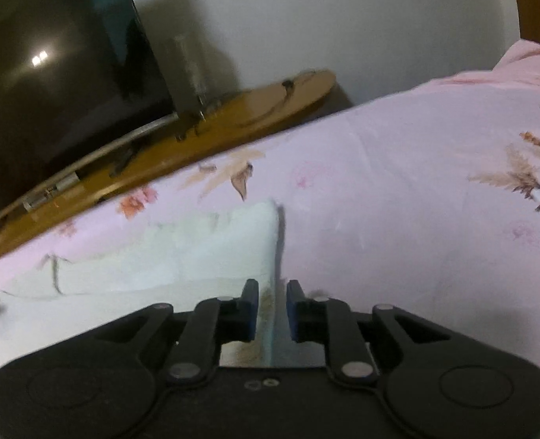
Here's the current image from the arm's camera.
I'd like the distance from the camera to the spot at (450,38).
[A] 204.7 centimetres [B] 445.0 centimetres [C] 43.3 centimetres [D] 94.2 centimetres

[D]

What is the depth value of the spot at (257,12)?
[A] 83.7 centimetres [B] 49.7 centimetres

[A]

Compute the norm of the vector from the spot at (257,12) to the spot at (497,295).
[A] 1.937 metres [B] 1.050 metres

[B]

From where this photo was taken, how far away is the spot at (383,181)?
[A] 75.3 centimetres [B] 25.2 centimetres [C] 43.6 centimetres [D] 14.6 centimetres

[B]

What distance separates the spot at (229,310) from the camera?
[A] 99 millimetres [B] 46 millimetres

[A]

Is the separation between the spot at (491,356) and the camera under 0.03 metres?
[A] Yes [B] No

[B]

